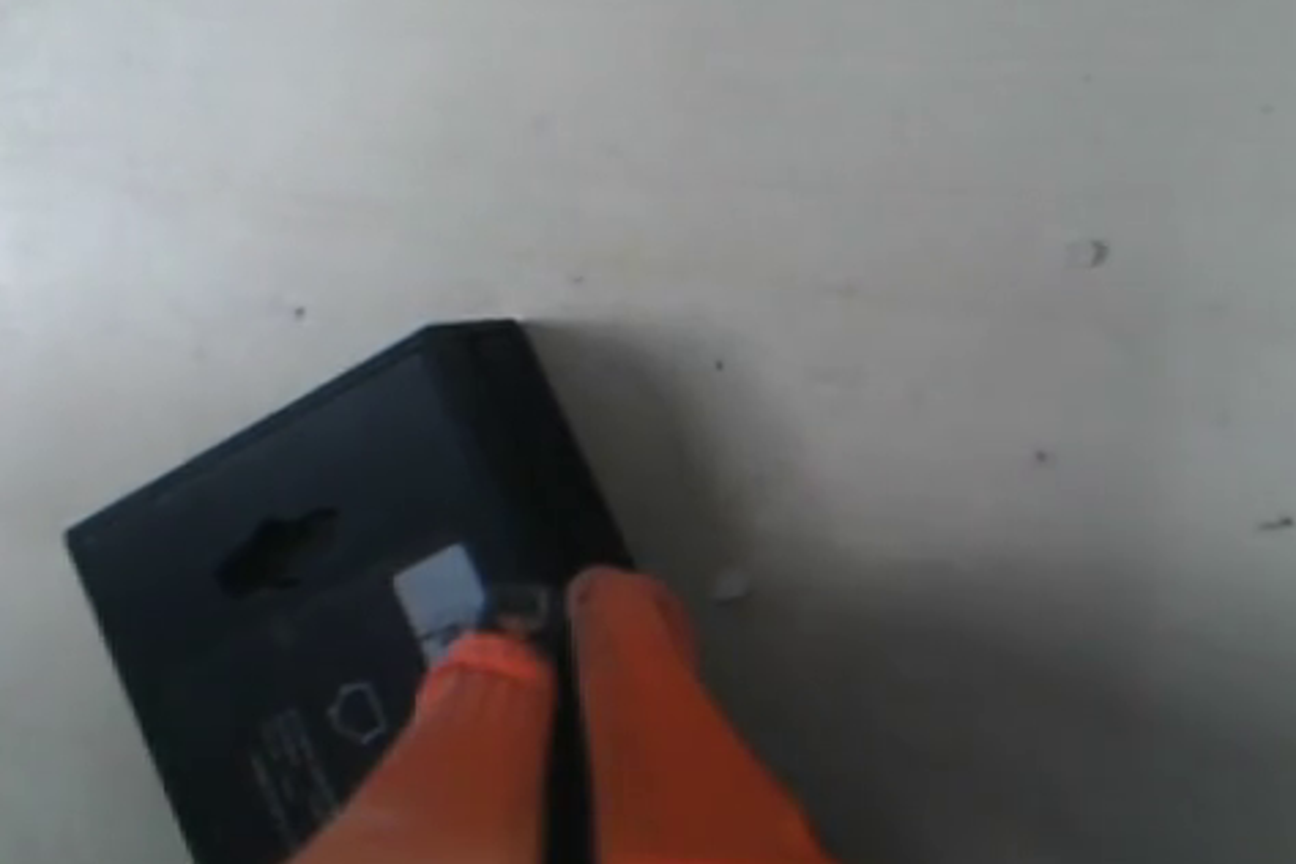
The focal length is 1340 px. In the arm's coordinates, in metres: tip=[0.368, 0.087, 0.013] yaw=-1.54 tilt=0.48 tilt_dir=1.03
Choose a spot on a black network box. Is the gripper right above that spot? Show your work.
Black network box: at (280, 589)
Going straight down, the gripper lands at: (680, 583)
Error right in the image: about -0.034 m
Error up in the image: about 0.002 m
Image right, in the arm's axes = (cos(yaw), sin(yaw)) = (cos(-1.54), sin(-1.54)) = (0.031, -1.000)
Image up, in the arm's axes = (-sin(yaw), cos(yaw)) = (1.000, 0.031)
Move = error right * image right + error up * image up = -0.034 * (0.031, -1.000) + 0.002 * (1.000, 0.031) = (0.001, 0.034) m
New position = tip + move = (0.368, 0.087) + (0.001, 0.034) = (0.369, 0.121) m
Distance to move = sqrt(0.001^2 + 0.034^2) = 0.034 m
Lined up (within 0.02 m)? 0.034 >= 0.02, so no
